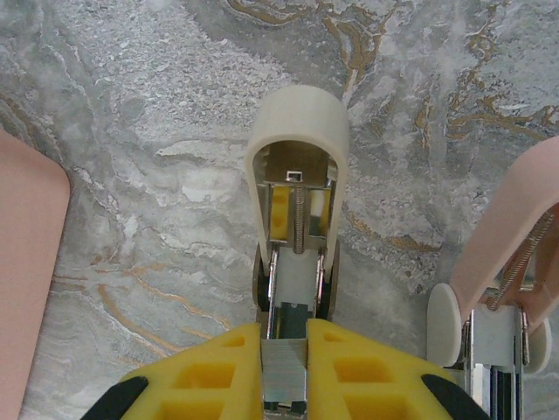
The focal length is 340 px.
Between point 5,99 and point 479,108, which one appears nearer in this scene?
point 479,108

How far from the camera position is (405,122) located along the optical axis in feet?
0.449

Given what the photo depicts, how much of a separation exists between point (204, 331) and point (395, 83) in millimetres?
126

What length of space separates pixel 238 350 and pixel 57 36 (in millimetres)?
172

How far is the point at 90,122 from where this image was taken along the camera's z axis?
152 millimetres

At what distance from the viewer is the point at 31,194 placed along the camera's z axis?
4.72 inches

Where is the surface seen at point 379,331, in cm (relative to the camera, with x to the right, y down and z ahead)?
(3.7, 4.5, 12.6)

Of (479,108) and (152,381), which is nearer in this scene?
(152,381)

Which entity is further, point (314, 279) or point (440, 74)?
point (440, 74)

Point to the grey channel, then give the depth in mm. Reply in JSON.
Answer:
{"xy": [298, 278], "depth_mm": 109}

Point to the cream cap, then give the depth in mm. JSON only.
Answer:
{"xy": [297, 122], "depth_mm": 66}

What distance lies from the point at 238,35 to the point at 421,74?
8.0 cm

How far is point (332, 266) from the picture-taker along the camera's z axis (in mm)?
108

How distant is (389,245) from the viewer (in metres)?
0.130

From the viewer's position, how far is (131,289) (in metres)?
0.138

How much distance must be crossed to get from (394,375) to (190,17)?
162mm

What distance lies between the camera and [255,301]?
0.368 ft

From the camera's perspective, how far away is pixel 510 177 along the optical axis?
7.8 cm

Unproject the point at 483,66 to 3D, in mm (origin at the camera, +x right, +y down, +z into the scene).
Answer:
(82, -58, 137)
